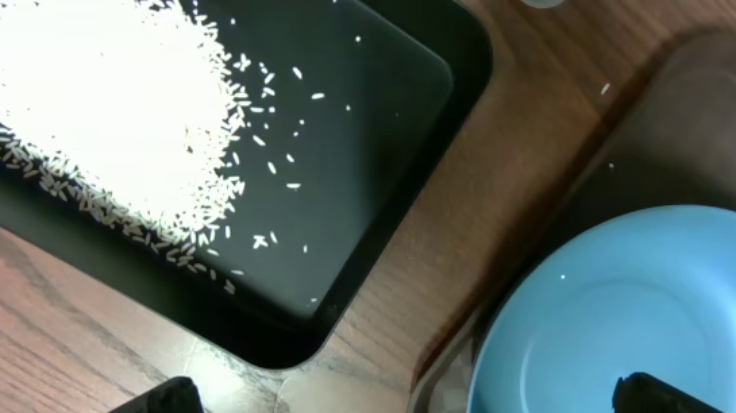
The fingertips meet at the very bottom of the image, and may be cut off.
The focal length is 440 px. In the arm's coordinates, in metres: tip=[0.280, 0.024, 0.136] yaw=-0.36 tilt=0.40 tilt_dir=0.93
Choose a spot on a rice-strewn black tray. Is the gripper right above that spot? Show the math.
Rice-strewn black tray: pixel (395, 56)
Spot straight below the gripper: (373, 286)
Error right in the image ~ 0.010 m
Error up in the image ~ 0.121 m
Image right, in the arm's axes = (cos(yaw), sin(yaw)) = (cos(-0.36), sin(-0.36)) = (0.936, -0.352)
Image up, in the arm's axes = (-sin(yaw), cos(yaw)) = (0.352, 0.936)
Move = error right * image right + error up * image up = 0.010 * (0.936, -0.352) + 0.121 * (0.352, 0.936) = (0.052, 0.110) m
Target = tip + move = (0.280, 0.024) + (0.052, 0.110) = (0.332, 0.134) m
Length of the move = sqrt(0.052**2 + 0.110**2) = 0.122 m
Lined up (within 0.02 m)? 0.122 >= 0.02, so no
